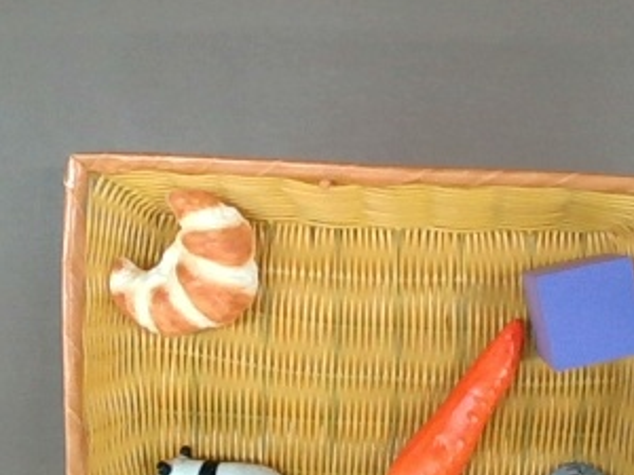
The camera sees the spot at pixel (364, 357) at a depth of 0.568 m.
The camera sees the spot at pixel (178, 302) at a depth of 0.537 m.
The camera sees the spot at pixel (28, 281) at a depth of 0.602 m.
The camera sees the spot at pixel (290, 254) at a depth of 0.573 m.
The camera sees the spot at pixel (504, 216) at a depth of 0.532 m.
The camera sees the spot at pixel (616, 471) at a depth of 0.534 m.
